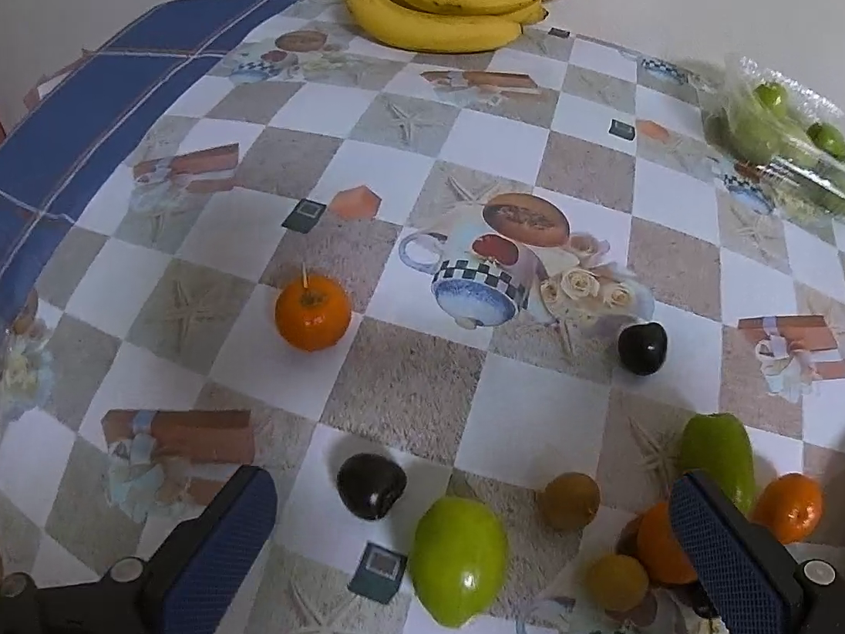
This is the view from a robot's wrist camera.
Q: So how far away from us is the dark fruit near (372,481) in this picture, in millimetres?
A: Estimated at 182 mm.
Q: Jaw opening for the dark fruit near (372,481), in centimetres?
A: Around 2.7 cm, I'd say.
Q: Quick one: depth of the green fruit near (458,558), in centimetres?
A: Approximately 16.0 cm.
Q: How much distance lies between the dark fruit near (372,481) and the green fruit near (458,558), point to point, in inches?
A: Just about 1.9 in.
